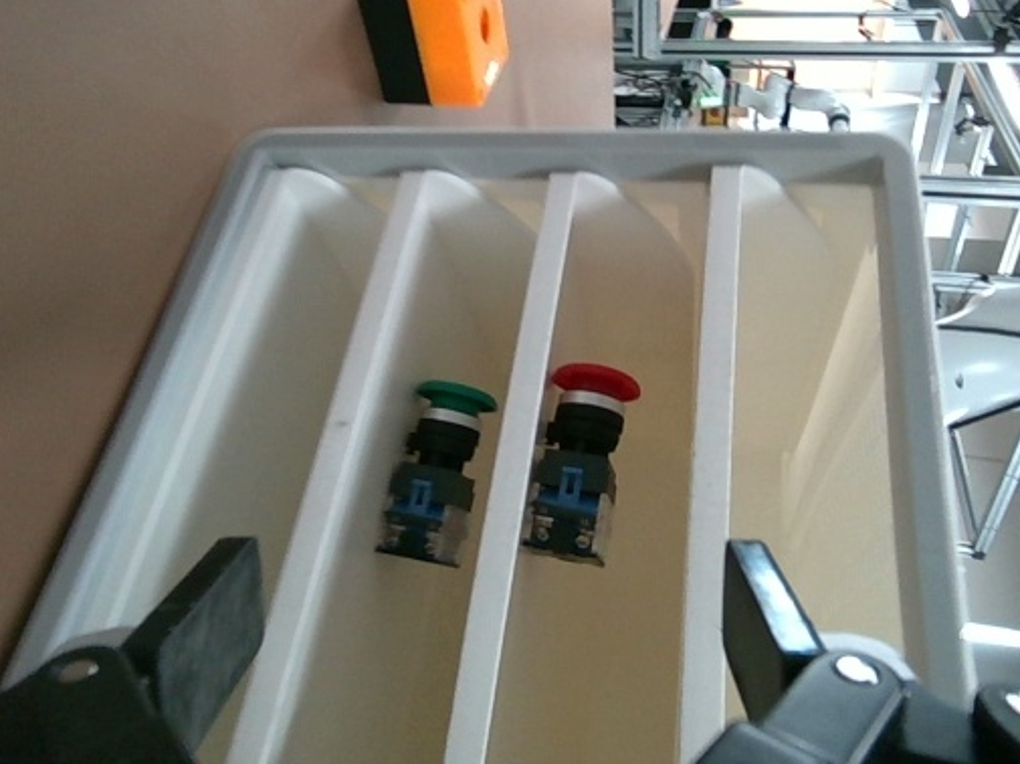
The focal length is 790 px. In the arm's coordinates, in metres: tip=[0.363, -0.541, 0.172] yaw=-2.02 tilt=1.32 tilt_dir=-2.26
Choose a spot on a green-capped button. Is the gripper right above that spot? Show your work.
Green-capped button: pixel (443, 471)
Where the gripper would land: left of the picture
Error right in the picture ≈ 0.151 m
Error up in the picture ≈ -0.073 m
Picture right, in the arm's axes = (cos(yaw), sin(yaw)) = (cos(-2.02), sin(-2.02)) = (-0.434, -0.901)
Picture up, in the arm's axes = (-sin(yaw), cos(yaw)) = (0.901, -0.434)
Move = error right · picture right + error up · picture up = 0.151 · (-0.434, -0.901) + (-0.073) · (0.901, -0.434) = (-0.131, -0.104) m
Target = tip + move = (0.363, -0.541) + (-0.131, -0.104) = (0.232, -0.645) m
Distance to move = √((-0.131)² + (-0.104)²) = 0.167 m
Lined up (within 0.02 m)? 0.167 ≥ 0.02, so no
